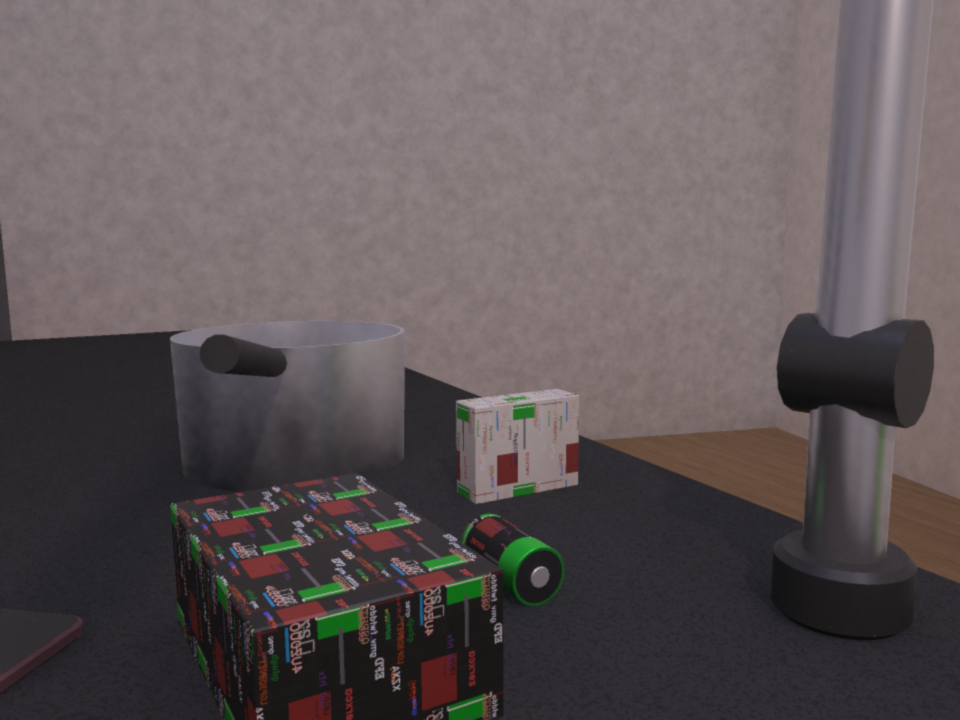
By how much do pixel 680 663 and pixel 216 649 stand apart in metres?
0.209

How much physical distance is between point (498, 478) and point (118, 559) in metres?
0.264

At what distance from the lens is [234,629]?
0.303 meters

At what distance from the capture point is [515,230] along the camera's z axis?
152.61 inches

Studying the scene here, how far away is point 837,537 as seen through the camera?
0.405m

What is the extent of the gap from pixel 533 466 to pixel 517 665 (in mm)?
254

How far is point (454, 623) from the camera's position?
0.320 metres

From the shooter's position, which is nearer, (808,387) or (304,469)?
(808,387)

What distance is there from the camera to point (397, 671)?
12.18 inches

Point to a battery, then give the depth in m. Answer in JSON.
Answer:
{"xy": [517, 558], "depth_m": 0.432}

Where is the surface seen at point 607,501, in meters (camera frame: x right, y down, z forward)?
(0.096, 0.106, 0.608)

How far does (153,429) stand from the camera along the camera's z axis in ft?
2.787

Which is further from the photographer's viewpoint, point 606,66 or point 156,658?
point 606,66

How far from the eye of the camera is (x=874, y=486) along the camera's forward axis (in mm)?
398

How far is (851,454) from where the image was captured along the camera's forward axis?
15.60 inches

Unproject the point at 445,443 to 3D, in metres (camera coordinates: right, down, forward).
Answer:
(-0.033, 0.081, 0.781)

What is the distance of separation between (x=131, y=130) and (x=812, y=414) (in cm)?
357.8

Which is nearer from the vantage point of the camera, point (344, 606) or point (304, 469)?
point (344, 606)
